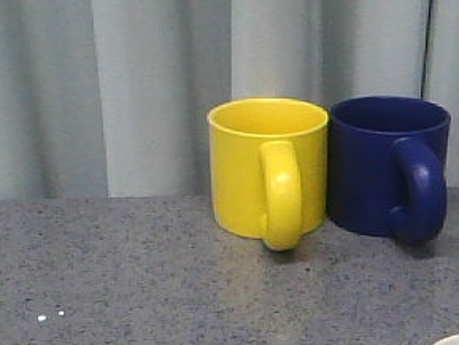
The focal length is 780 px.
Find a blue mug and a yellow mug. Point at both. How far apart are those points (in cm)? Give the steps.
Blue mug: at (386, 140), depth ≈ 53.7 cm
Yellow mug: at (267, 142), depth ≈ 53.2 cm
Gap in the image plane ≈ 8.2 cm
Depth gap = 53.7 - 53.2 = 0.5 cm
Distance = √(gap in the image plane² + depth gap²) = √(8.2² + 0.5²) = 8.2 cm
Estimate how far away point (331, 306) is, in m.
0.495
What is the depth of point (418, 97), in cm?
62.7
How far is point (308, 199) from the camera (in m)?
0.571
